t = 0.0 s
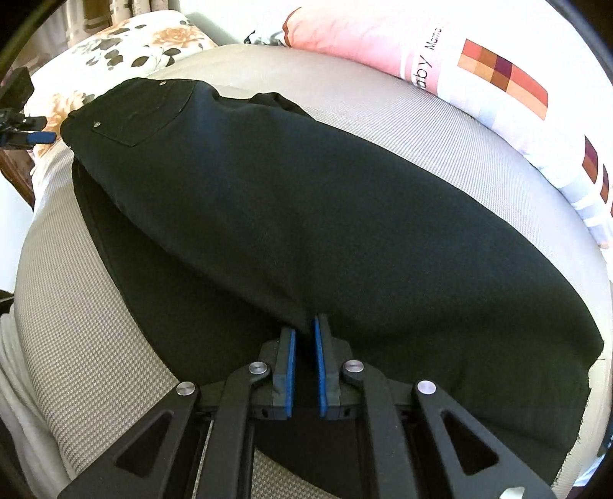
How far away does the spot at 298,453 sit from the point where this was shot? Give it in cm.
about 9 centimeters
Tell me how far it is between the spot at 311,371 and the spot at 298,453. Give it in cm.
about 4 centimeters
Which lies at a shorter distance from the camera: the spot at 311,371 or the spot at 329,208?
the spot at 311,371
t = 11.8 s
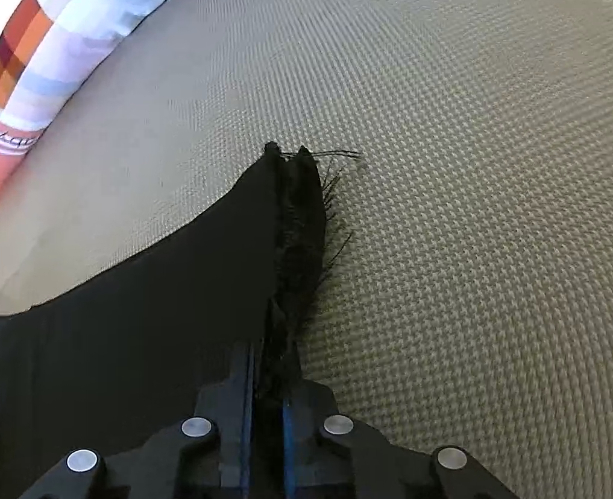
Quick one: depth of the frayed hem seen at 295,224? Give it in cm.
about 13 centimeters
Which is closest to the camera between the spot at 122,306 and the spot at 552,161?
the spot at 552,161
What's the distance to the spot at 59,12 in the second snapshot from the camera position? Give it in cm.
about 28 centimeters
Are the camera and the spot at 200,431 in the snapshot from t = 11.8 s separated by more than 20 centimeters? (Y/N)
N
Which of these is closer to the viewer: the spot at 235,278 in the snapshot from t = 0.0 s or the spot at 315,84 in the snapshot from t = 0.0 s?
the spot at 235,278 in the snapshot from t = 0.0 s
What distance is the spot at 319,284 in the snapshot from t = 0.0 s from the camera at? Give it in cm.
about 12 centimeters
